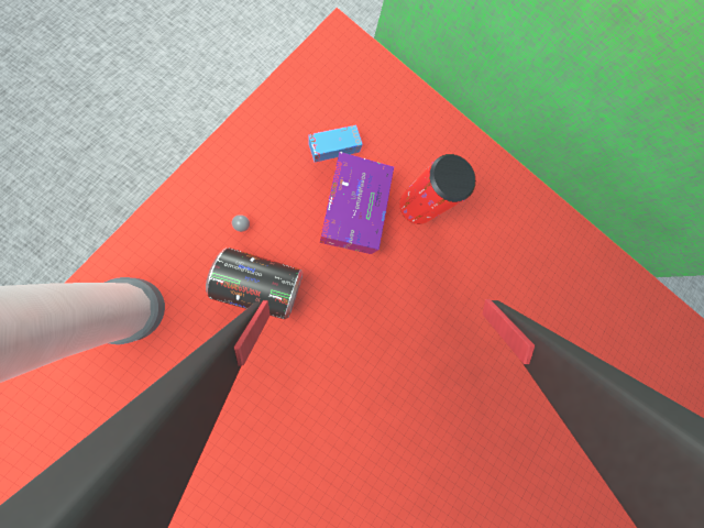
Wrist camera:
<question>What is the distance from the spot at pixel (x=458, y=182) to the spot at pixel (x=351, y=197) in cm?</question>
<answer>14.7</answer>
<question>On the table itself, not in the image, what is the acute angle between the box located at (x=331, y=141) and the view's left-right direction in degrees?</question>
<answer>18</answer>
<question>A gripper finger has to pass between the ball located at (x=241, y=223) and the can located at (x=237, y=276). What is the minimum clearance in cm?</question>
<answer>3.3</answer>
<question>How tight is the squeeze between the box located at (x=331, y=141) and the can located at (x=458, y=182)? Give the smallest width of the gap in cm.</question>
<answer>10.3</answer>
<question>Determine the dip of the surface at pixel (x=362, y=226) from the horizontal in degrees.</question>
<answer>0</answer>
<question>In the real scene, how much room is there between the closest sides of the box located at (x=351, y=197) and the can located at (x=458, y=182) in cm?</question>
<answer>3.1</answer>
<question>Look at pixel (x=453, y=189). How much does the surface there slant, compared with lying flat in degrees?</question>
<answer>0</answer>
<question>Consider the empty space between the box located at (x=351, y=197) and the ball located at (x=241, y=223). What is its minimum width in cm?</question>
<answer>10.8</answer>
